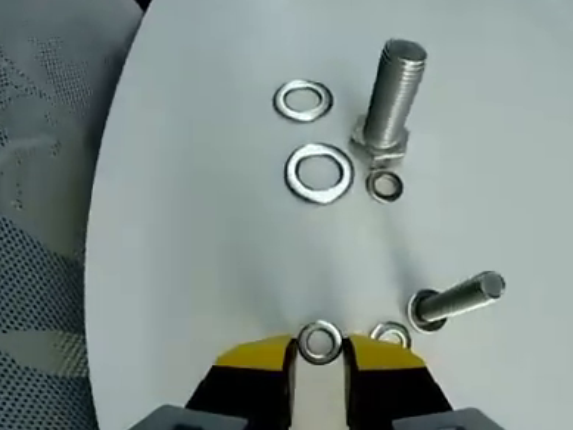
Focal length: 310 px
- Is the spot at 65,223 further back in the scene than the spot at 461,256?
- Yes
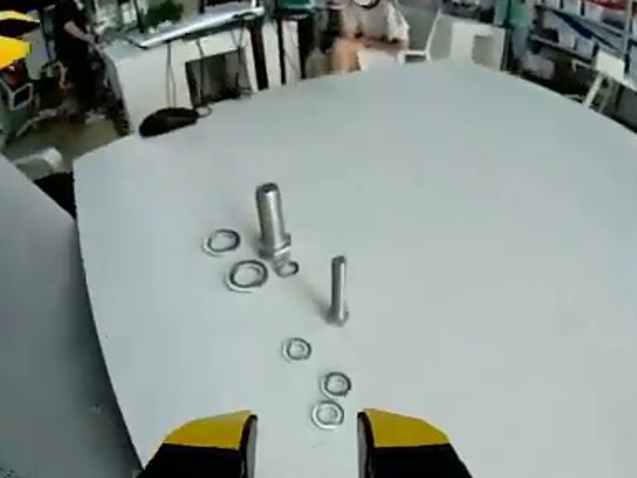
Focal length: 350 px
- Is the spot at 58,283 further back in the scene than the spot at 86,177?
- No
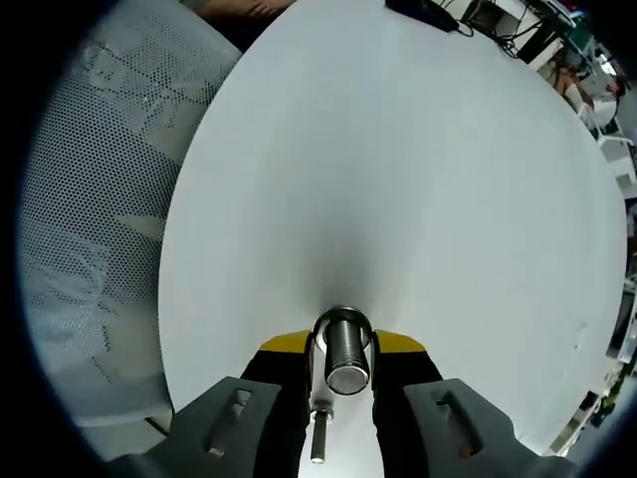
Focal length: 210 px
- Is the spot at 218,356 further back in the scene than the spot at 327,375?
- Yes
